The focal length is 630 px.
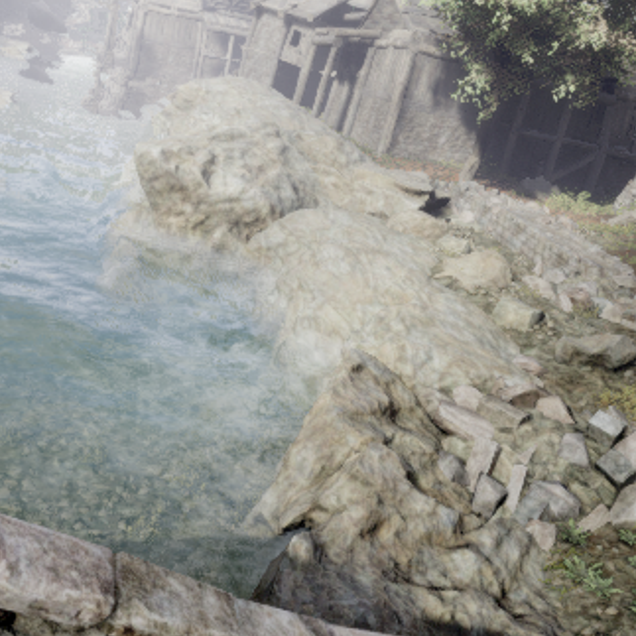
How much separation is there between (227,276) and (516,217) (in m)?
7.71

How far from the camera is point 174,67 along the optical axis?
54168 millimetres

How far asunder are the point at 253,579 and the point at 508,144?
1020 inches

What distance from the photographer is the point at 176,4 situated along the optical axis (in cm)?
5227

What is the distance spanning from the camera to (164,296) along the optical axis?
13.8m

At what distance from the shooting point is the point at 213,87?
29.4 m

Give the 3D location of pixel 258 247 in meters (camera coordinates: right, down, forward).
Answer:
(-1.43, -1.73, 14.92)

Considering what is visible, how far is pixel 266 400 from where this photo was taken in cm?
1200

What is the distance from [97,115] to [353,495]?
3374 centimetres

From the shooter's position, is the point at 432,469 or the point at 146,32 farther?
the point at 146,32

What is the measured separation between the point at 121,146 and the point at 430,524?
26.8 meters

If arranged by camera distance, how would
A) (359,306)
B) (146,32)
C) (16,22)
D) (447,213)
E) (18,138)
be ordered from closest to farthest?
(359,306), (447,213), (18,138), (146,32), (16,22)

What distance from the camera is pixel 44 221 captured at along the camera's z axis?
58.3ft

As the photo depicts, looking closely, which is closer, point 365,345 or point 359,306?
point 365,345

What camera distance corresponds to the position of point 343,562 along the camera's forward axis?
5.82 metres

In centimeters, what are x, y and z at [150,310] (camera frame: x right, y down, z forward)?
(-369, -21, 1374)

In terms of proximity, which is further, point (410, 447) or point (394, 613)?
point (410, 447)

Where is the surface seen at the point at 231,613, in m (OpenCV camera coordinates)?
(-0.44, 1.47, 3.21)

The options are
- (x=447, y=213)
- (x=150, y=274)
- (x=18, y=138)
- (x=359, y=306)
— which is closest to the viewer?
(x=359, y=306)

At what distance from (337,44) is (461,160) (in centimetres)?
880

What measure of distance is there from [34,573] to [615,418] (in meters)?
8.39

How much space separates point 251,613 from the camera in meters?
3.34

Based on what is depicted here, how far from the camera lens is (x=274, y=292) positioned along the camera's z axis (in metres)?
13.6
